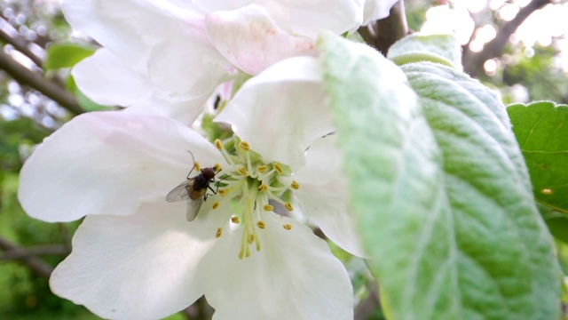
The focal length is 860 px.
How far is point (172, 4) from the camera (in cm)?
8.8
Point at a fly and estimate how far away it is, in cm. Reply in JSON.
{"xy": [194, 190], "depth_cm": 9.7}
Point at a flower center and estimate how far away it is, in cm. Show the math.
Pixel: (253, 191)
Endpoints: (248, 143), (256, 250)
Size in the image = √((256 − 248)² + (250 − 143)²) = 107 px
Actual size ≈ 1.3 cm
Distance = focal length × actual size ÷ size in the image = 860 × 1.3 ÷ 107 = 10.4 cm
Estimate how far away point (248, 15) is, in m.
0.083
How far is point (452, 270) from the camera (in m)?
0.065
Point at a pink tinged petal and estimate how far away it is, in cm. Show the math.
Pixel: (109, 164)
Endpoints: (19, 189), (207, 141)
Size in the image = √((207 − 19)² + (189 − 141)²) = 194 px
Actual size ≈ 2.0 cm
Distance = focal length × actual size ÷ size in the image = 860 × 2.0 ÷ 194 = 8.9 cm
